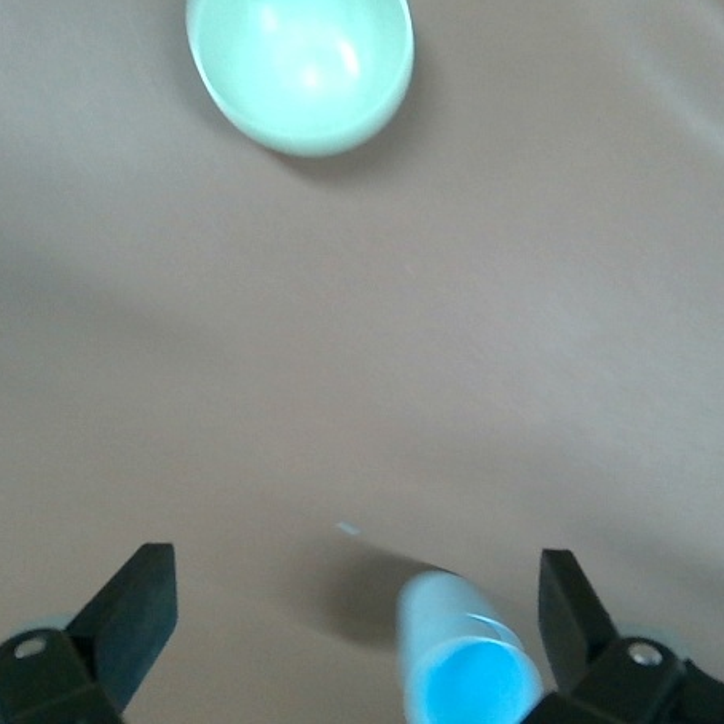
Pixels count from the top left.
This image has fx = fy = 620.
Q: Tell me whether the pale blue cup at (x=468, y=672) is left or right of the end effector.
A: right
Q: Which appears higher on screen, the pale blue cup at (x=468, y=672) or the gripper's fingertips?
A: the gripper's fingertips
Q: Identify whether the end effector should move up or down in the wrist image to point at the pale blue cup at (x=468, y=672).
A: down
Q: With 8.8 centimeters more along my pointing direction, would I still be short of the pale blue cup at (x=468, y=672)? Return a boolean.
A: true
